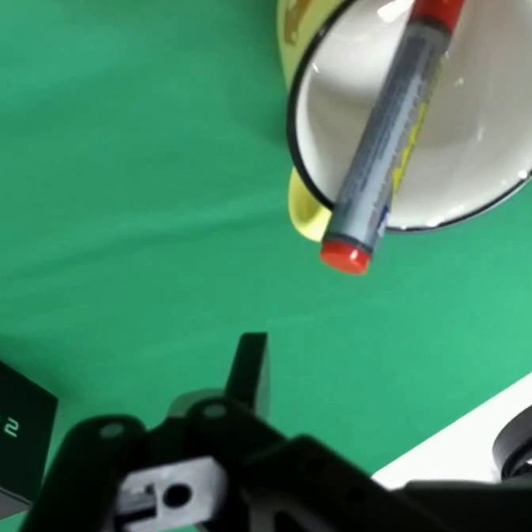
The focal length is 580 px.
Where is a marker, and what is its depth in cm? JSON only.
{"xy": [387, 134], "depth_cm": 17.4}
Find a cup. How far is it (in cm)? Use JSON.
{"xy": [494, 111], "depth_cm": 19.9}
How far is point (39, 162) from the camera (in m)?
0.27
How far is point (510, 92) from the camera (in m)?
0.19
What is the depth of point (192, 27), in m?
0.24
